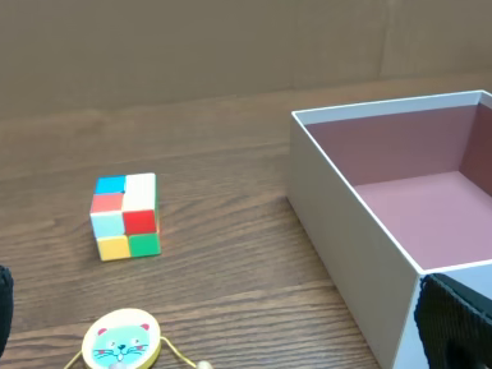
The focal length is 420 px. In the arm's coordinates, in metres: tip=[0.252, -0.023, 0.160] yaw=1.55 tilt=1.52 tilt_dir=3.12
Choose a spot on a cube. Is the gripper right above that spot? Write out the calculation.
Cube: at (123, 203)
Where the gripper would land: below the picture
Gap right in the picture ~ -0.075 m
Gap up in the picture ~ 0.191 m
Picture right, in the arm's axes = (cos(yaw), sin(yaw)) = (cos(1.55), sin(1.55)) = (0.021, 1.000)
Picture up, in the arm's axes = (-sin(yaw), cos(yaw)) = (-1.000, 0.021)
Move = gap right * picture right + gap up * picture up = -0.075 * (0.021, 1.000) + 0.191 * (-1.000, 0.021) = (-0.193, -0.071) m
Goal = tip + move = (0.252, -0.023) + (-0.193, -0.071) = (0.059, -0.094) m
Length of the move = sqrt((-0.193)**2 + (-0.071)**2) = 0.206 m
Lined up (within 0.02 m)? 0.206 >= 0.02, so no
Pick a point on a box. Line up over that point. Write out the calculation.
Box: at (441, 185)
Where the gripper would land: below the picture
Gap right in the picture ~ 0.220 m
Gap up in the picture ~ 0.272 m
Picture right, in the arm's axes = (cos(yaw), sin(yaw)) = (cos(1.55), sin(1.55)) = (0.021, 1.000)
Picture up, in the arm's axes = (-sin(yaw), cos(yaw)) = (-1.000, 0.021)
Move = gap right * picture right + gap up * picture up = 0.220 * (0.021, 1.000) + 0.272 * (-1.000, 0.021) = (-0.267, 0.226) m
Goal = tip + move = (0.252, -0.023) + (-0.267, 0.226) = (-0.015, 0.203) m
Length of the move = sqrt((-0.267)**2 + 0.226**2) = 0.350 m
Already lined up (within 0.02 m)? 0.350 >= 0.02, so no
